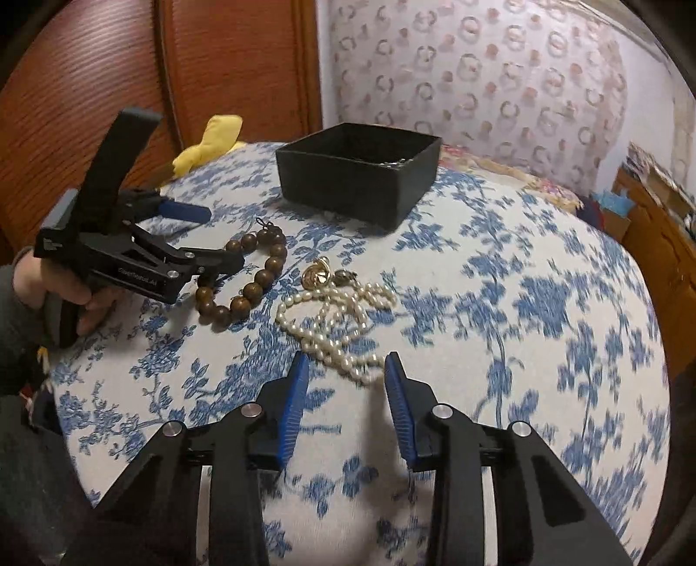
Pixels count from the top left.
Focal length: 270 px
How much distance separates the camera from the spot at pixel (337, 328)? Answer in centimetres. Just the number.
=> 15.9
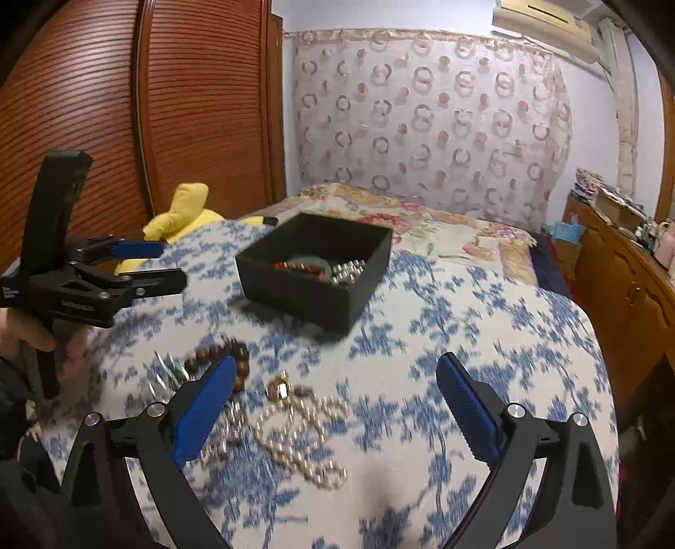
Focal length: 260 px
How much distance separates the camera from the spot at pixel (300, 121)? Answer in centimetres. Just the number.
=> 198.1
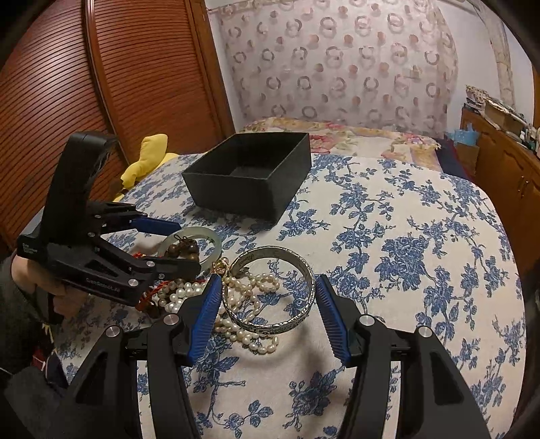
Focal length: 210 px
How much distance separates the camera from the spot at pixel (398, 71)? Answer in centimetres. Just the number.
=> 118.4
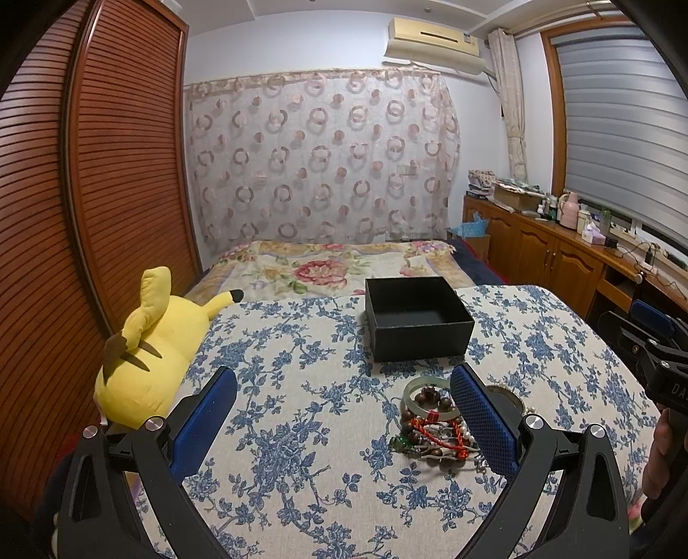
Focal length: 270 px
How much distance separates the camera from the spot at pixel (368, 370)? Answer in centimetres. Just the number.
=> 31.9
